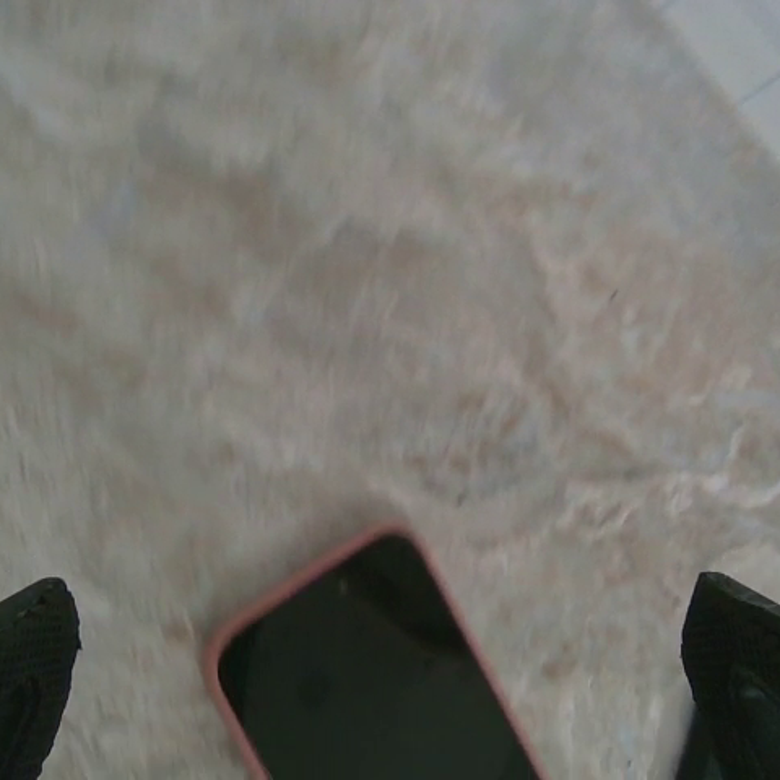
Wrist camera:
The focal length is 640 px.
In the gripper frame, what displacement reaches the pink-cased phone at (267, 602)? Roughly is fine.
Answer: 3 cm to the left, 6 cm down and 6 cm forward
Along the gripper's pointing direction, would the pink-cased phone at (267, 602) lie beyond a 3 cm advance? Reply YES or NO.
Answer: YES
